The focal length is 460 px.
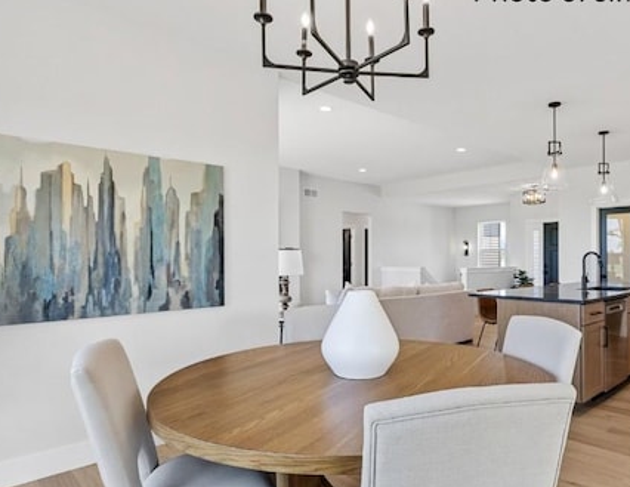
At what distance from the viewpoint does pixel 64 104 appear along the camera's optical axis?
2521mm

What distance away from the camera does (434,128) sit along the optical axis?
16.9 feet

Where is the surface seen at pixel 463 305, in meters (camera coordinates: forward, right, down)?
(6.02, 1.96, 0.82)

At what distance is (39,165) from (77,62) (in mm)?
613

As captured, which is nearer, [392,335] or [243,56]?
[392,335]

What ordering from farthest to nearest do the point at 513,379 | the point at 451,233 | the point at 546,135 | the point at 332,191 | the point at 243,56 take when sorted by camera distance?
1. the point at 451,233
2. the point at 332,191
3. the point at 546,135
4. the point at 243,56
5. the point at 513,379

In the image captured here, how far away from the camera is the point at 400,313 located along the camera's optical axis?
521 centimetres

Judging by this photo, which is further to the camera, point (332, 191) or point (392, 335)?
point (332, 191)

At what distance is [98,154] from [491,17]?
2.32 meters

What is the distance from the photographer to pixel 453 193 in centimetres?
889

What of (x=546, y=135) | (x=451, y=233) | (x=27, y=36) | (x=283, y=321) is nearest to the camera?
(x=27, y=36)

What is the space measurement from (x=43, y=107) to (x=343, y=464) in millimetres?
2383

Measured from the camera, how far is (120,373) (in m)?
1.52

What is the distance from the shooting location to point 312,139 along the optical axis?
5.95 m

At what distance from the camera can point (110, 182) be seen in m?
2.63

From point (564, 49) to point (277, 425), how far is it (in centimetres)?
305

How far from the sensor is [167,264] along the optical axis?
2.84m

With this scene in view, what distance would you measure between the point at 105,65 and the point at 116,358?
1859 millimetres

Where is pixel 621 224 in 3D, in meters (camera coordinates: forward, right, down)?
(6.45, 4.31, -0.26)

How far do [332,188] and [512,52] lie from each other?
19.4ft

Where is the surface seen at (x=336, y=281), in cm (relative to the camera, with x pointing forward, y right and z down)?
(894, 42, 76)

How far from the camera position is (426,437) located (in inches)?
35.4

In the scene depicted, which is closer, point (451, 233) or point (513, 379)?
point (513, 379)
